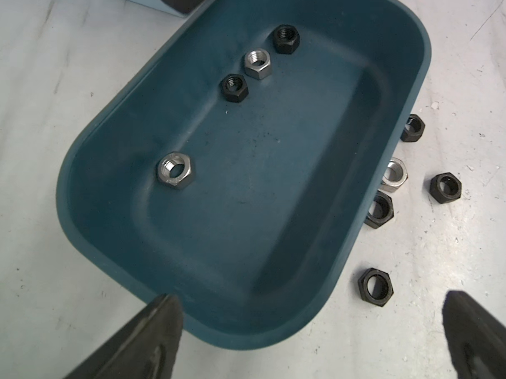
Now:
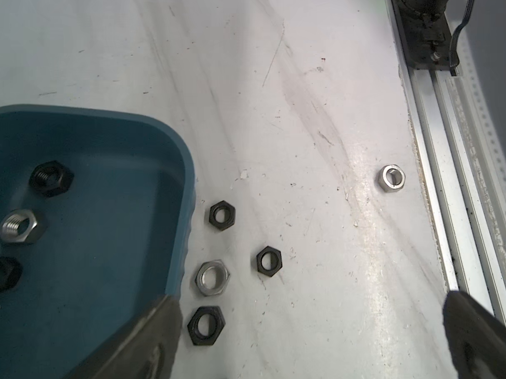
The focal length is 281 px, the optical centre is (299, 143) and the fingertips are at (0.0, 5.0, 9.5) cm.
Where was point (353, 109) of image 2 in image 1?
out of view
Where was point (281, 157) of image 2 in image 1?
[475, 106]
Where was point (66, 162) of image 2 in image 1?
[299, 32]
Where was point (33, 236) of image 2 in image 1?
[264, 73]
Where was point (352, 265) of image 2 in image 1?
out of view
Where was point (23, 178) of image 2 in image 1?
[268, 29]
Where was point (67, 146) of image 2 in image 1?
[304, 19]
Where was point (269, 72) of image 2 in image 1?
[480, 30]
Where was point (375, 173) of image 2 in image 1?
out of view
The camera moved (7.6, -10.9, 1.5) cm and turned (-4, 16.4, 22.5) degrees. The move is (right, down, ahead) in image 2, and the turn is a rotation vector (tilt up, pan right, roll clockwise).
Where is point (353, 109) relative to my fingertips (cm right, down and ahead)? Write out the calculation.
Match in image 1: out of view, so can't triangulate
Depth ≈ 31.1 cm
Right of the camera ≈ 6.0 cm
Down from the camera ≈ -3.5 cm
From the fingertips = (right, down, depth) - fingertips = (6.0, -3.5, 31.1) - (0.0, 5.0, 9.5) = (6.0, -8.5, 21.6) cm
If I closed now, would that point be between the fingertips? no
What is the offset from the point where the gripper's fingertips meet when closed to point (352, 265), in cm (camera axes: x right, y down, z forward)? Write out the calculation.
Match in image 1: out of view, so can't triangulate
Depth ≈ 25.1 cm
Right of the camera ≈ 4.7 cm
Down from the camera ≈ 10.3 cm
From the fingertips = (right, down, depth) - fingertips = (4.7, 10.3, 25.1) - (0.0, 5.0, 9.5) = (4.7, 5.3, 15.6) cm
If I closed now, would that point be between the fingertips? no
